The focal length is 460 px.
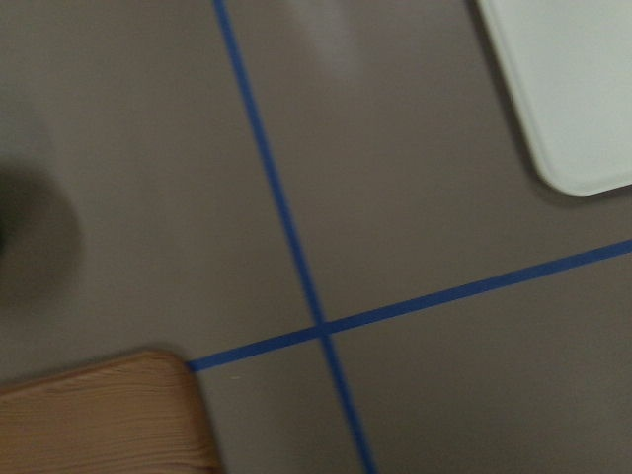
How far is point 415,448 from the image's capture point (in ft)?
1.258

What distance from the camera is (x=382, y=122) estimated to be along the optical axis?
40.0 cm

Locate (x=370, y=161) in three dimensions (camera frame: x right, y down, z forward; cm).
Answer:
(4.7, -6.8, 39.9)

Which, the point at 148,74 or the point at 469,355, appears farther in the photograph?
the point at 148,74

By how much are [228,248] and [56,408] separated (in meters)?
0.201

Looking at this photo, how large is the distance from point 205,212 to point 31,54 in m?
0.224

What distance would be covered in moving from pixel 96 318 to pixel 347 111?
0.287 m

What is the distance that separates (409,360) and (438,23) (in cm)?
29.3

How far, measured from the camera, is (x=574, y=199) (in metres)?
0.385

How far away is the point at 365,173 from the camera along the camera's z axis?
39.9 cm

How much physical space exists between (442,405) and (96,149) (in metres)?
0.377

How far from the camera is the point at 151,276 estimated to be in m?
0.406

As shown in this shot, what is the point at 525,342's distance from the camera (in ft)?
1.253

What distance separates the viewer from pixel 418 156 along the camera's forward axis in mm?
396

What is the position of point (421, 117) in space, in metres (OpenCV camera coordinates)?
(0.091, -0.106, 0.398)

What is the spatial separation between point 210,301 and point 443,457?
0.236 meters

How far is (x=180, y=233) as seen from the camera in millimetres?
407

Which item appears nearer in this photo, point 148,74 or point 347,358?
point 347,358

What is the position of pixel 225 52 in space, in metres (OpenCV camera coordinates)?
(-0.082, -0.168, 0.413)

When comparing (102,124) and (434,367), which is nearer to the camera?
(434,367)

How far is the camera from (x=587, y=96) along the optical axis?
38.4 cm
